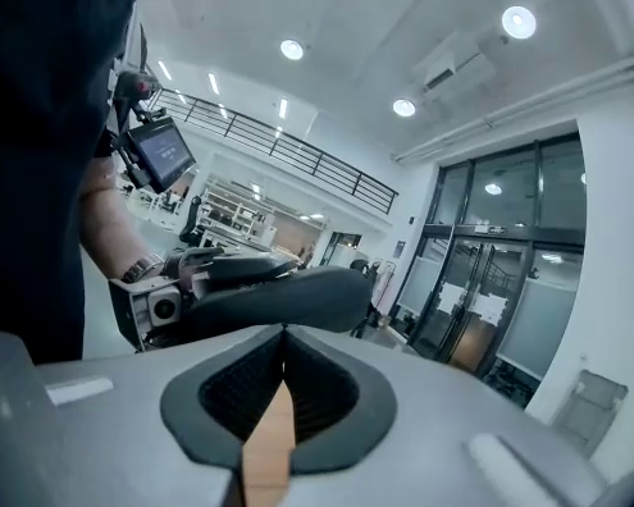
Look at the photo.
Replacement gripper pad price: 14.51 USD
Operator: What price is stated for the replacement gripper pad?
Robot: 14.51 USD
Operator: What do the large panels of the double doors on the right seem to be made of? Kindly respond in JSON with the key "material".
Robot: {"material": "glass"}
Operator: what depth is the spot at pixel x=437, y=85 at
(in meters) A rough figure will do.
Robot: approximately 2.3 m
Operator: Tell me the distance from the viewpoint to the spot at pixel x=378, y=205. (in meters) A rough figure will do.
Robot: approximately 4.8 m
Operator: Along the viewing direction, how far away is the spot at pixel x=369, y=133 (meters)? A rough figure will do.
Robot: approximately 4.3 m
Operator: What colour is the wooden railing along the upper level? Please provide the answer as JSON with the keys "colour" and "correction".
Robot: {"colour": "black", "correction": "The railing does not appear to be wooden; it looks like metal."}
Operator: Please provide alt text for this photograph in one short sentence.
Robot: A wide-angle view from a gripper shows a person's arm beside it in a bright, high-ceilinged interior.
